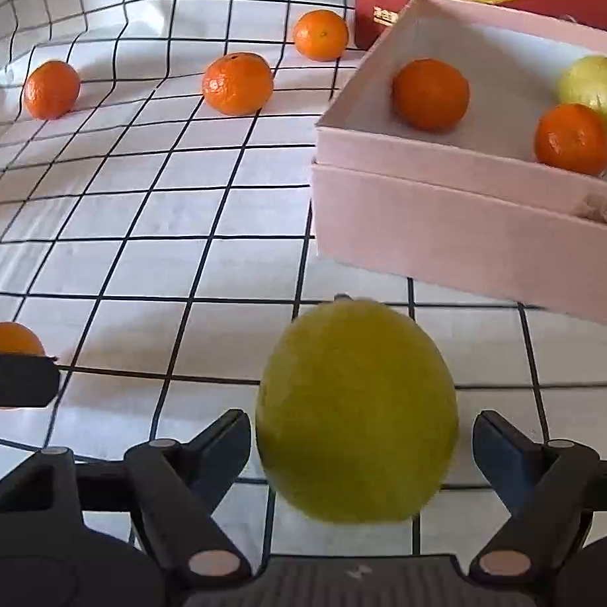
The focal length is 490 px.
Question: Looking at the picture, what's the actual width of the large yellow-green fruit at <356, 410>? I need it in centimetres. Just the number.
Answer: 4.9

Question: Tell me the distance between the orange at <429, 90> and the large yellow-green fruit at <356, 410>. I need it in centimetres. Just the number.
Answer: 22.0

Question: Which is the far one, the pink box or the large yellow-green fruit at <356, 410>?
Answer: pink box

